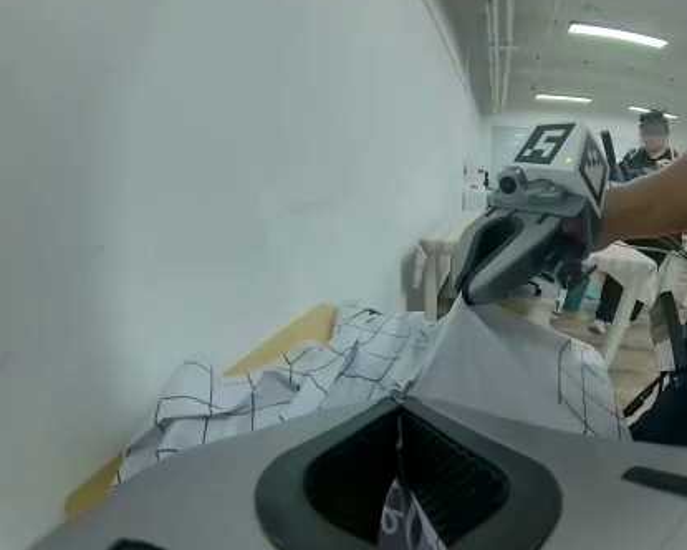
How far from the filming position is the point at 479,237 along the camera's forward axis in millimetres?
211

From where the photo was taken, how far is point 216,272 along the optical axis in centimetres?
38.7

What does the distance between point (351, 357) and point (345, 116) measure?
60.9cm

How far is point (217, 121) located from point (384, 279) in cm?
75.8

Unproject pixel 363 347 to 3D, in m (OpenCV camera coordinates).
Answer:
(0.033, 0.130, 0.441)

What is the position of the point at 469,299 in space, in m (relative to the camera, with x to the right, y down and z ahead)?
(0.095, 0.019, 0.174)

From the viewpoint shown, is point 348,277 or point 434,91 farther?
point 434,91

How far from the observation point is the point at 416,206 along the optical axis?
4.020ft

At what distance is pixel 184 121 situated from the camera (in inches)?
12.09

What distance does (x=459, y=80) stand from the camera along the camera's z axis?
2102mm

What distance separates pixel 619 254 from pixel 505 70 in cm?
389.6

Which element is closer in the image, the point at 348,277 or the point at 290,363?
the point at 290,363

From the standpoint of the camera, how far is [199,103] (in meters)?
0.318

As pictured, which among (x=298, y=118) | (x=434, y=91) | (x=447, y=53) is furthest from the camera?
(x=447, y=53)

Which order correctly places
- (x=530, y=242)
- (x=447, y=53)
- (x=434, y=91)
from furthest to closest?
1. (x=447, y=53)
2. (x=434, y=91)
3. (x=530, y=242)

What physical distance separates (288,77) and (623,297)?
1.445 meters

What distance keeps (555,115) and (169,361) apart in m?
7.161

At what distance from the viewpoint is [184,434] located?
268 mm

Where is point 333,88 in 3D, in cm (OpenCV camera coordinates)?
(-4.4, -47.8, 56.6)

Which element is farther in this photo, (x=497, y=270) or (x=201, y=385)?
(x=201, y=385)

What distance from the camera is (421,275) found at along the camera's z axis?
3.801ft

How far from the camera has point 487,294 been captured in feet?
0.557

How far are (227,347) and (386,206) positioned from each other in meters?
0.728
